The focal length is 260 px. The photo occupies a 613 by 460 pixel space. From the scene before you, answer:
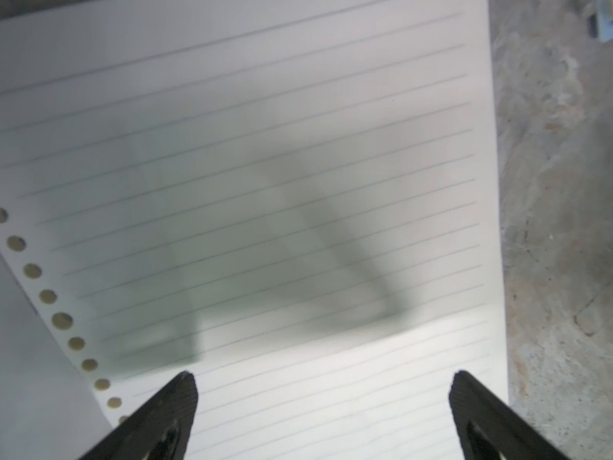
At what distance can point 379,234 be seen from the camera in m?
0.107

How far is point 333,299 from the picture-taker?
4.50 inches

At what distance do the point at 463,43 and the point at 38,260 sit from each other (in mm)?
176

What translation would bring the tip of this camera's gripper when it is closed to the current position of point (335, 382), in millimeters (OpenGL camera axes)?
(8, -18, -30)

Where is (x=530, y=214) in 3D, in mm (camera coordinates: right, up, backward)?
(100, 6, -109)

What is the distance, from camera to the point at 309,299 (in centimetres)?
11.4

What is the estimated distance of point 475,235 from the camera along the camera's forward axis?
110 millimetres

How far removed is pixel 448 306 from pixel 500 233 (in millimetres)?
39

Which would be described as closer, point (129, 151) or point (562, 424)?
point (129, 151)

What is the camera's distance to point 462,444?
82 mm

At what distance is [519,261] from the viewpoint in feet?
0.374

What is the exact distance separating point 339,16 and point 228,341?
0.127 meters

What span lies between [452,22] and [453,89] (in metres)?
0.020

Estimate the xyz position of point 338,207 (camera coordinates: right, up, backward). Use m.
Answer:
(0.013, 0.008, -0.104)

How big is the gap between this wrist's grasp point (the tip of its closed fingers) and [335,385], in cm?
3.8

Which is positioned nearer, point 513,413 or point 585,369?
point 513,413

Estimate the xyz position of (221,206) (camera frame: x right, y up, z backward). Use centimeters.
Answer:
(-3.2, 0.9, -10.2)

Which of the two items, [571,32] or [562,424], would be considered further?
[562,424]

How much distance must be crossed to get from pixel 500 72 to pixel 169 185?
13.1 cm

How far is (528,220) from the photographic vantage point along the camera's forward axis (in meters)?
0.109

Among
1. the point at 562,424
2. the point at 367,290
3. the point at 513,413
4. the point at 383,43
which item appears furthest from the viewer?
the point at 562,424

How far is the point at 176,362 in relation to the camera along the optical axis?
11.9 centimetres

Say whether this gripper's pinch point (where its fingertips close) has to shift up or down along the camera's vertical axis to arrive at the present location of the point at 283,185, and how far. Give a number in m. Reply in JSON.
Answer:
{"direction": "up", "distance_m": 0.068}

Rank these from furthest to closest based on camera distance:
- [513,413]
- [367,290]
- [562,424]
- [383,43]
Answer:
[562,424] > [367,290] > [383,43] > [513,413]

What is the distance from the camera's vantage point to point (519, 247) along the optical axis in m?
0.112

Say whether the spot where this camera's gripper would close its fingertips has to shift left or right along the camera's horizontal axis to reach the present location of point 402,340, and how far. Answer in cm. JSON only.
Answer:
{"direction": "right", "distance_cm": 4.0}

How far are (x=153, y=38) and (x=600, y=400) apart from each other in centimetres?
27.3
